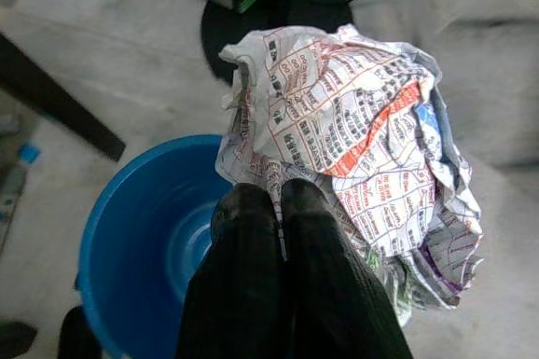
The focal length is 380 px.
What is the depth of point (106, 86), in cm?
71.5
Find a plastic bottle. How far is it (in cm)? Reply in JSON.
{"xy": [6, 195], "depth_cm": 68.0}
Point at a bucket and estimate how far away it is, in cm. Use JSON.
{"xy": [144, 241], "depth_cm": 53.0}
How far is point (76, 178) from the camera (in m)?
0.687
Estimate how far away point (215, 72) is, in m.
0.689
